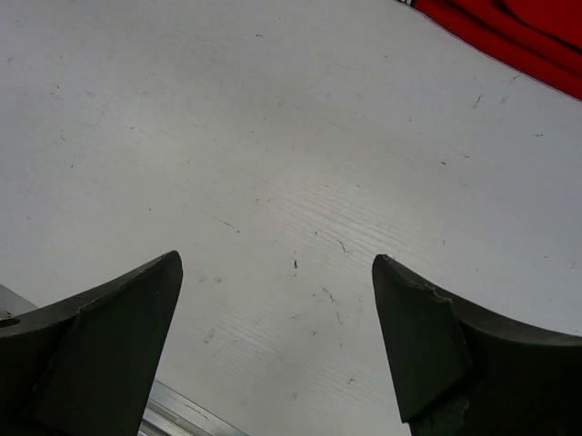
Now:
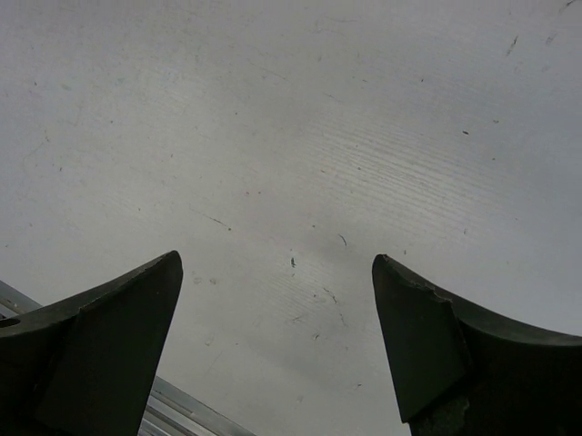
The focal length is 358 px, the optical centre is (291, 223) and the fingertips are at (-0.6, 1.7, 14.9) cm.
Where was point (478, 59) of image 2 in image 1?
[453, 108]
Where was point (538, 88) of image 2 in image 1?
[497, 134]
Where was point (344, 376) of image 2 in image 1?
[338, 372]
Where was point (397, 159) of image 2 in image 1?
[389, 180]
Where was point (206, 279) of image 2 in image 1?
[211, 277]
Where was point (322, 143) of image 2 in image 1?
[327, 163]
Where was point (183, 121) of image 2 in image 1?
[203, 133]
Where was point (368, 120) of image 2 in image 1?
[367, 147]
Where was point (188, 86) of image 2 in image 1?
[210, 105]
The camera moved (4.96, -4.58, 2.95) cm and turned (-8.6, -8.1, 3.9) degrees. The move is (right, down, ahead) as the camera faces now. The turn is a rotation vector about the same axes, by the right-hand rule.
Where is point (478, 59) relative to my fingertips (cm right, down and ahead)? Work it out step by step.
Match in image 1: (453, 108)
Lens distortion: small
With the camera's turn undone = (453, 108) rotated by (8.6, 8.1, -3.9) degrees = (521, 18)
Parallax in x = 521 − 478 = 43 px
Pixels from centre = 521 − 291 = 230 px
Depth = (focal length × move right − pixels from centre × move ahead) ÷ parallax = (358 × 4.96 − 230 × 2.95) ÷ 43 = (1775.68 − 678.5) ÷ 43 = 1097.18 ÷ 43 = 25.5 cm
Right of the camera ≈ 13.5 cm
Down from the camera ≈ -11.9 cm
From the fingertips = (right, down, depth) − fingertips = (13.5, -11.9, 25.5) − (-0.6, 1.7, 14.9) = (14.1, -13.6, 10.6) cm
Would the fingertips close on that exact spot? no
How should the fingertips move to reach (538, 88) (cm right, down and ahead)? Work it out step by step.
Match in image 1: (497, 134)
Lens distortion: small
With the camera's turn undone = (497, 134) rotated by (8.6, 8.1, -3.9) degrees = (576, 43)
Parallax in y = 43 − 88 = -45 px
Pixels from centre = 43 − 223 = -180 px
Depth = (focal length × move down − pixels from centre × move ahead) ÷ parallax = (358 × (-4.58) − (-180) × 2.95) ÷ (-45) = (-1639.64 − (-531)) ÷ (-45) = -1108.64 ÷ (-45) = 24.6 cm
Right of the camera ≈ 17.3 cm
Down from the camera ≈ -9.5 cm
From the fingertips = (right, down, depth) − fingertips = (17.3, -9.5, 24.6) − (-0.6, 1.7, 14.9) = (17.9, -11.2, 9.7) cm
Would the fingertips close on that exact spot? no
